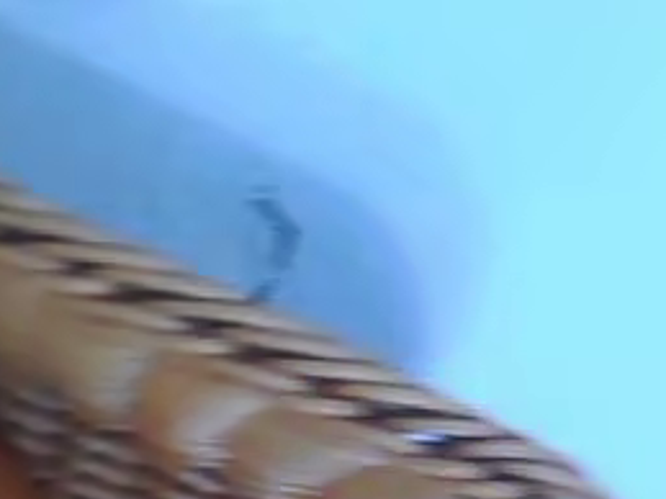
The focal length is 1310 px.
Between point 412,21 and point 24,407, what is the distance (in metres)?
0.122

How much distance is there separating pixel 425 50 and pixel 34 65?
8.8cm

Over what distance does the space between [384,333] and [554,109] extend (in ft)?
0.209

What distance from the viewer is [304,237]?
0.975 feet

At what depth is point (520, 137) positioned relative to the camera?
305 mm

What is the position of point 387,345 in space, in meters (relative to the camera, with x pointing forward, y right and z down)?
(0.300, 0.012, 0.022)

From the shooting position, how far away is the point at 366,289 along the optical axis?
0.299 metres

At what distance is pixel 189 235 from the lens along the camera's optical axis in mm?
293

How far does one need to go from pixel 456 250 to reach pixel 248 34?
0.068 metres

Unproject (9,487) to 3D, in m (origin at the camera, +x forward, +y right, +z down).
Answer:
(0.265, -0.066, 0.049)

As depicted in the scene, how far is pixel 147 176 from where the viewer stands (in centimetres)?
29.2

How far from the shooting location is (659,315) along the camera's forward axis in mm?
309

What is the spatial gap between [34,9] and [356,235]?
0.088 meters

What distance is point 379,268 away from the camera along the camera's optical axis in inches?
11.80

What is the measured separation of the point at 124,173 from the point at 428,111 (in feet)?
0.230

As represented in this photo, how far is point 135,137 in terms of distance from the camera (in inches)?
11.48

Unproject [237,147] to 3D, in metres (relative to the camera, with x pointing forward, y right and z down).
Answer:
(0.295, -0.021, -0.023)

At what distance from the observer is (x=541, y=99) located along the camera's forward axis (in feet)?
1.003
